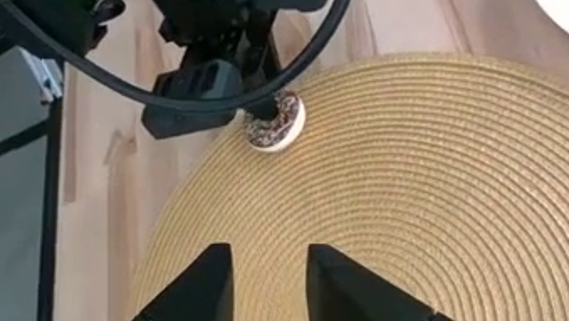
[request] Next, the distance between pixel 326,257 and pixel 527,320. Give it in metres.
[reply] Best guess: 0.240 metres.
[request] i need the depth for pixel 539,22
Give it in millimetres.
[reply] Roughly 358 millimetres from the viewpoint.
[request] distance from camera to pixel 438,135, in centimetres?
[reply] 35.8 centimetres.
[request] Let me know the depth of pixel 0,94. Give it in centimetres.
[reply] Roughly 215.5 centimetres from the viewpoint.
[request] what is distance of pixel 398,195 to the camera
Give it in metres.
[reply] Roughly 0.355 metres.
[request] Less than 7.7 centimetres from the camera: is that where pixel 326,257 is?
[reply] no
